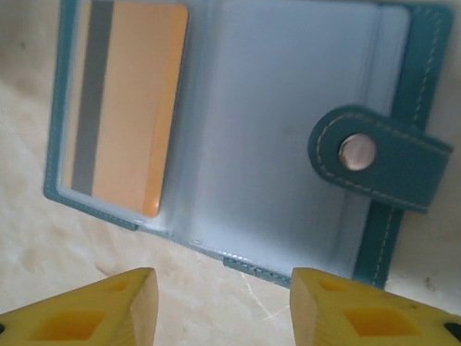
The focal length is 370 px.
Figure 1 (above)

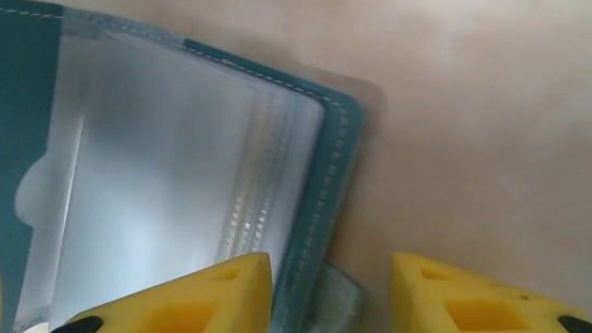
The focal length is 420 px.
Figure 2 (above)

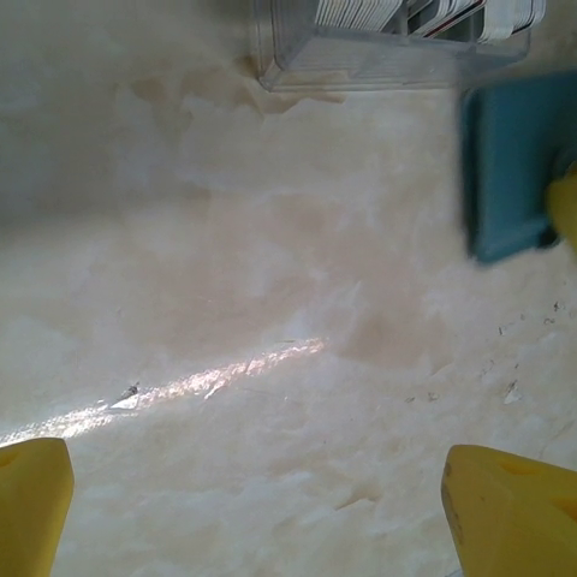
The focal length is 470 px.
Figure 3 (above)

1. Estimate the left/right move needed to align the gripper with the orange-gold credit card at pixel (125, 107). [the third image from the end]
Left 0.041m
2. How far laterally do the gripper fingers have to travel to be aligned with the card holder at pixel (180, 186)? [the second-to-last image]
Left 0.040m
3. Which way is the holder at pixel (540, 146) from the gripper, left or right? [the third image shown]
Right
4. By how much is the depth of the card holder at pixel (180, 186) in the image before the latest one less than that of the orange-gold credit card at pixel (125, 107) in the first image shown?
0.042m
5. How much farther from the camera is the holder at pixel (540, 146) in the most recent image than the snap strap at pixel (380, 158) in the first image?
0.122m
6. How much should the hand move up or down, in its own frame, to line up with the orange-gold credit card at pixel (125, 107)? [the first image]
Up 0.021m
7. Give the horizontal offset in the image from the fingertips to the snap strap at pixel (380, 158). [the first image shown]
Right 0.041m
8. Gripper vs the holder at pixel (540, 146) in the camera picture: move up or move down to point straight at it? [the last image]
Up
